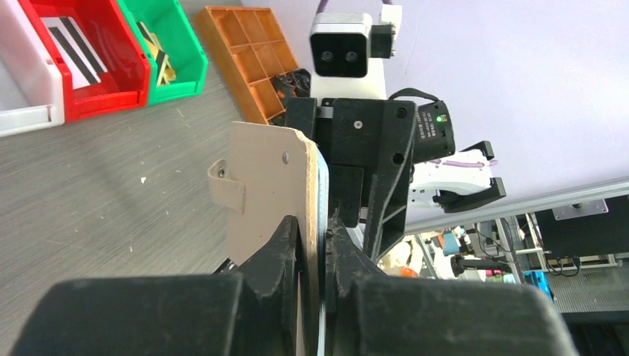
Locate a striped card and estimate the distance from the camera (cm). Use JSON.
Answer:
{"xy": [74, 44], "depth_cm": 45.3}

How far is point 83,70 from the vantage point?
0.454 m

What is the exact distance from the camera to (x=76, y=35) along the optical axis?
18.03 inches

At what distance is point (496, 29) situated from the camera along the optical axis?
693 millimetres

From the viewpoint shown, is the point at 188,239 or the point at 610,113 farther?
the point at 610,113

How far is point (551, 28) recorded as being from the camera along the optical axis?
65.7cm

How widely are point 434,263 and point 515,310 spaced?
64.65 inches

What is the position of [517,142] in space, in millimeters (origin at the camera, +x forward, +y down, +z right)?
(770, -92, 492)

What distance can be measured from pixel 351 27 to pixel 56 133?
1.346 ft

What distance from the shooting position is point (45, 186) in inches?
15.14

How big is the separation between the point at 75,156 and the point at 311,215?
1.431 feet

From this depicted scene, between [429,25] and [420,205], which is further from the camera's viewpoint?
[429,25]

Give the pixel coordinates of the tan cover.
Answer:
[267,178]

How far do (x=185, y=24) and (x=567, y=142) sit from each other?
84.2 cm

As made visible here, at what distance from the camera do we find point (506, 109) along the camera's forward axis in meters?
0.750

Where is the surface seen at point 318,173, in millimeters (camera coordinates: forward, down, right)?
(130, -3, 2)

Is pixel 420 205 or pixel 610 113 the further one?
pixel 610 113

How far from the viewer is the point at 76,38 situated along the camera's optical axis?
1.504 ft

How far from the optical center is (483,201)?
1.653ft
